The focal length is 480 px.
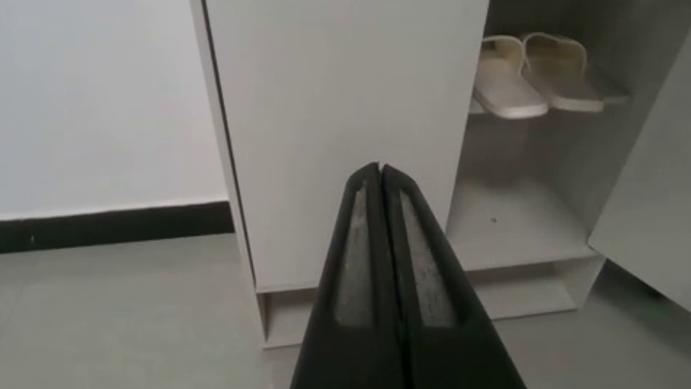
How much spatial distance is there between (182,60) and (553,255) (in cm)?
59.7

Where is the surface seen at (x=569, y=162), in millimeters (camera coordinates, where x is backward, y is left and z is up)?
(-736, -345, 49)

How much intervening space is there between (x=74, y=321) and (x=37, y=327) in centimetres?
5.8

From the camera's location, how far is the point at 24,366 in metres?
0.692

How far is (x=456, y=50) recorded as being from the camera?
43.6 cm

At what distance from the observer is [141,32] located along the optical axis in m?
0.651

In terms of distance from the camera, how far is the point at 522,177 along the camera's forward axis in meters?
0.788

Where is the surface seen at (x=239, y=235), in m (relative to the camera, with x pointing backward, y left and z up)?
(-0.525, 0.117, -0.045)

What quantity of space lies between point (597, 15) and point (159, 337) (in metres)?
0.783

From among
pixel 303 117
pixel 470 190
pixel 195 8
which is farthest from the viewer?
pixel 470 190

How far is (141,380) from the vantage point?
0.678 meters

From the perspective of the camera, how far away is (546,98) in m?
0.560

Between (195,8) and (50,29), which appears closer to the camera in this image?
(195,8)

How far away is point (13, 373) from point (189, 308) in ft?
0.849

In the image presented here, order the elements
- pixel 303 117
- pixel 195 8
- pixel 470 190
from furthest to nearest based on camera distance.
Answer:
pixel 470 190 > pixel 303 117 > pixel 195 8

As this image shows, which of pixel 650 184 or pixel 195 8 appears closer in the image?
pixel 195 8

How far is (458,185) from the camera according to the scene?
0.769 meters

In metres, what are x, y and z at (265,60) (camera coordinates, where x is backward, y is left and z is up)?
(-0.406, 0.068, 0.114)

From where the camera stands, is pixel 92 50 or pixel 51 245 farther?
pixel 51 245

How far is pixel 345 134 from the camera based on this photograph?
18.56 inches

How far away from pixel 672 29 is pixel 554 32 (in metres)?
0.247

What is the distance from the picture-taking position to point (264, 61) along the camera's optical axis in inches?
15.99

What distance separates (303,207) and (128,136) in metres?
0.385
